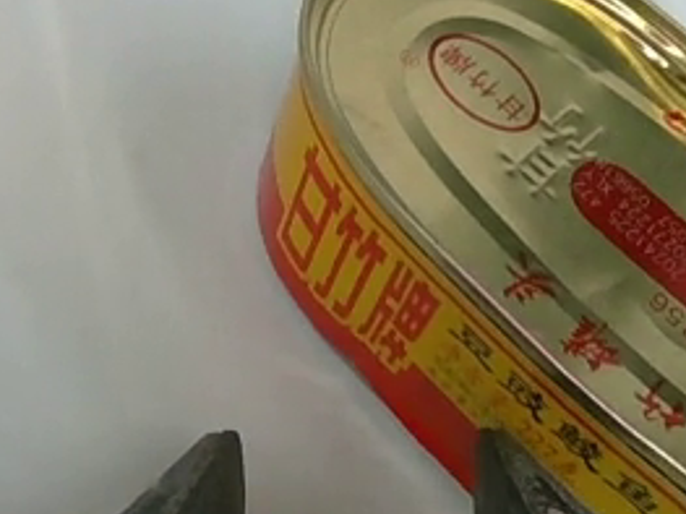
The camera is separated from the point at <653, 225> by 16 cm.
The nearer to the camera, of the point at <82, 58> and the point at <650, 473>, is the point at <650, 473>.
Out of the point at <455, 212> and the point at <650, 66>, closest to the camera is the point at <455, 212>.
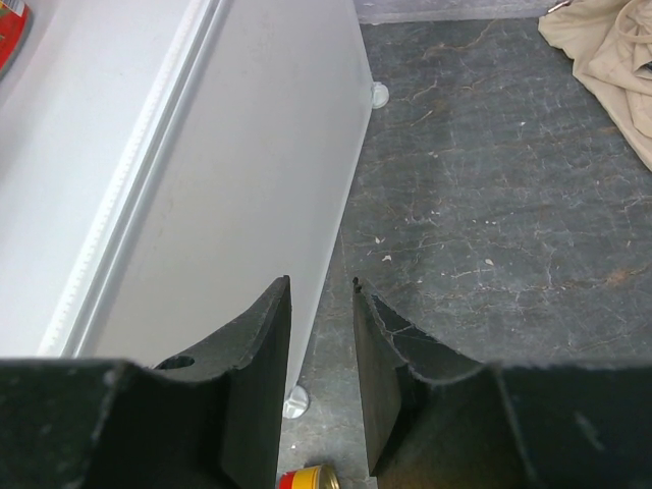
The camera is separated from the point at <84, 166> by 21 cm.
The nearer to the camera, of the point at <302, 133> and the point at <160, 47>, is the point at <160, 47>.
